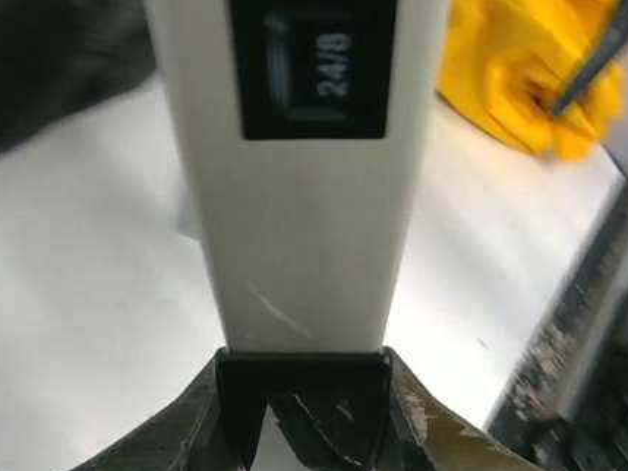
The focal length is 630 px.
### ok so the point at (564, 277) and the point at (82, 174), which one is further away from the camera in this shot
The point at (564, 277)

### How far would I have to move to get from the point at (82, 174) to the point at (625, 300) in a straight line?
41.1 cm

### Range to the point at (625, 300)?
48.5 cm

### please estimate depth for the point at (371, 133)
7.7 cm

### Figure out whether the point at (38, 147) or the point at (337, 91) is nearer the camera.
The point at (337, 91)

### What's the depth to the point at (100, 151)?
27.0 cm

